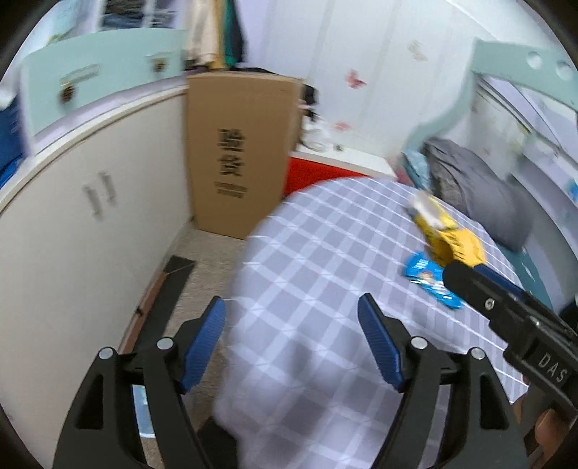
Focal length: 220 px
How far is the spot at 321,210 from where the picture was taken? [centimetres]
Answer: 30.9
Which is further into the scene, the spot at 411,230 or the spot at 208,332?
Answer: spot at 411,230
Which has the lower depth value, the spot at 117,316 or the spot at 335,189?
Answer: spot at 335,189
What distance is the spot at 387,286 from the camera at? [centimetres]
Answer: 23.1
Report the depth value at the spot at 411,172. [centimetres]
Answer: 128.4
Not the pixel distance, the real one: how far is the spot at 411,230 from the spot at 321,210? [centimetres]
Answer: 15.1
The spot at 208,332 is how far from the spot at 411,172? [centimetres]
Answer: 154.8
